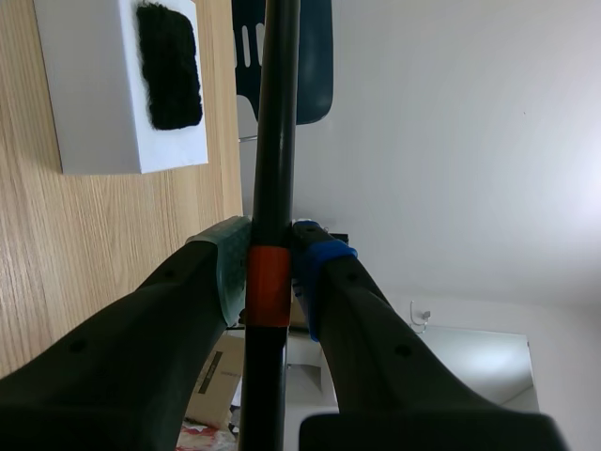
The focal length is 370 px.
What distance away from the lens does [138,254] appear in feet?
1.330

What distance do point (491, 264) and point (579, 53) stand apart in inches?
48.10

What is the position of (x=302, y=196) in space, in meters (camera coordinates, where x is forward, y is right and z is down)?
(1.841, -0.018, -0.134)

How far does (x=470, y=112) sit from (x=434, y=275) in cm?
117.6

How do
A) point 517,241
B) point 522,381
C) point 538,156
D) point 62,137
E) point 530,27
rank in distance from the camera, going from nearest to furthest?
point 62,137
point 530,27
point 538,156
point 517,241
point 522,381

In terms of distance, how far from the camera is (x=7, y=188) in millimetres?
267

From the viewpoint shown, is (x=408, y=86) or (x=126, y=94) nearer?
(x=126, y=94)

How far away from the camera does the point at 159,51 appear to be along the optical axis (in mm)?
296

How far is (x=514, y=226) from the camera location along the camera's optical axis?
1.768 m

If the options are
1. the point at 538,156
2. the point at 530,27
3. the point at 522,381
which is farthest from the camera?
the point at 522,381

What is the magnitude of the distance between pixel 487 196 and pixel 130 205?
1.605m

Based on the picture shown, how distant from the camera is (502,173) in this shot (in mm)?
1522

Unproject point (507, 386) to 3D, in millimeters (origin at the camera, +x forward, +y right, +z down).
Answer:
(2178, 1207, 978)

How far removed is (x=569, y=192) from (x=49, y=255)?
1829 millimetres

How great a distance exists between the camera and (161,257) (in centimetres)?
44.5

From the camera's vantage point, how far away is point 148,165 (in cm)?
29.8

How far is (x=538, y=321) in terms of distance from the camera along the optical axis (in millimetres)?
2286

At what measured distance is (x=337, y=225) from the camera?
198.5cm

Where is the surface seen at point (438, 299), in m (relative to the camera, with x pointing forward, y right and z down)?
(2.433, 0.873, 0.502)

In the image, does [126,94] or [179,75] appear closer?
[126,94]

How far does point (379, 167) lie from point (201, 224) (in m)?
1.196

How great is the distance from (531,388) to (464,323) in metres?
0.498

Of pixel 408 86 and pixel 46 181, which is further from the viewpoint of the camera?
pixel 408 86
